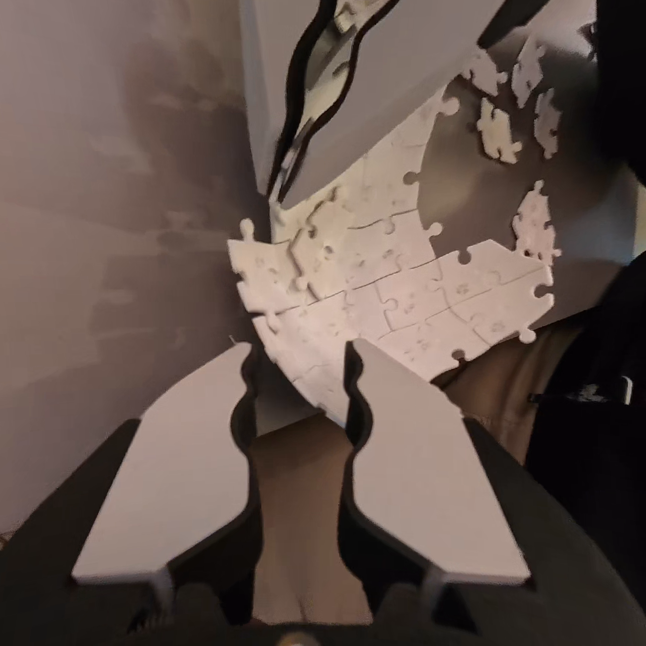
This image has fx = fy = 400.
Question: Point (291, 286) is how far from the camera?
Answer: 158mm

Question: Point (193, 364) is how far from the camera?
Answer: 146mm

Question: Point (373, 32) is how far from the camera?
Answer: 101mm

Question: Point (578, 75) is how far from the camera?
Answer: 320mm

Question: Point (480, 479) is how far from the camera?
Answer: 76mm

